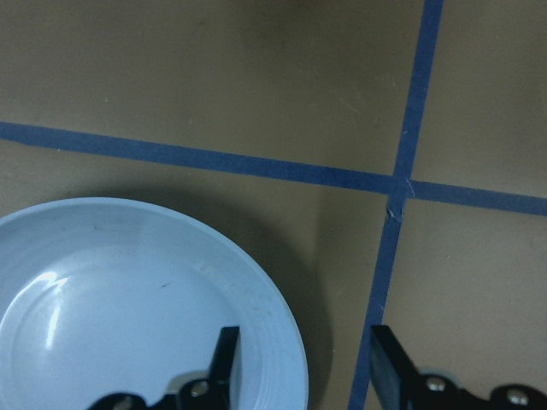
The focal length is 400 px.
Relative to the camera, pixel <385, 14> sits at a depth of 19.6 centimetres.
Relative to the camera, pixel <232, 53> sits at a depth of 19.5 centimetres.
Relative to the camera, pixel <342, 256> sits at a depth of 21.6 centimetres.
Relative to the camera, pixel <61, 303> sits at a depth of 20.6 centimetres.
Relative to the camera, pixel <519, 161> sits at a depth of 21.3 centimetres.
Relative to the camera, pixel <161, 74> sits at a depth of 19.4 centimetres.
